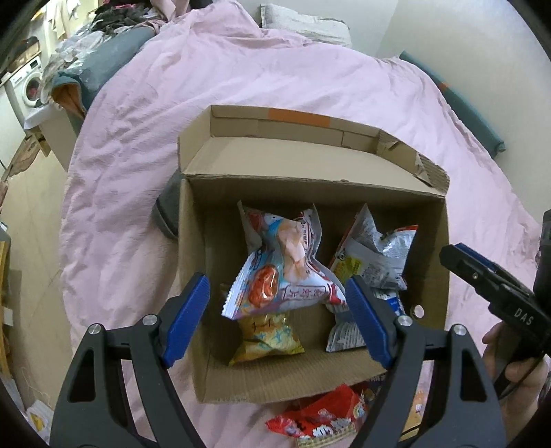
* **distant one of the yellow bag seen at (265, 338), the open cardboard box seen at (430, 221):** open cardboard box
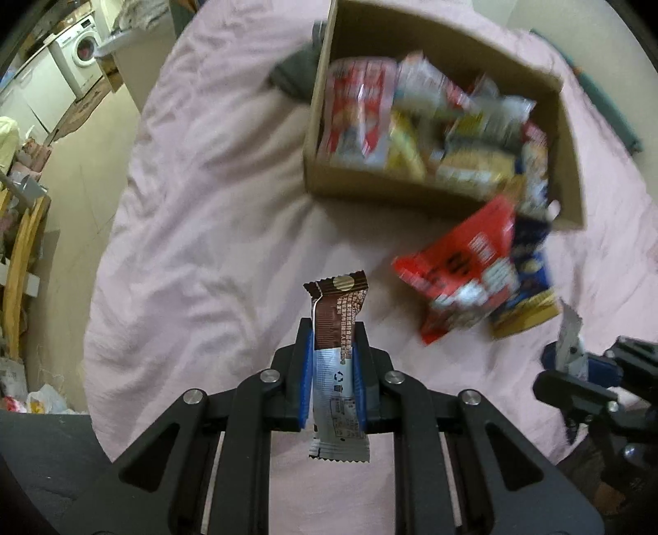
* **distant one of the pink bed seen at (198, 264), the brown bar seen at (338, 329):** pink bed
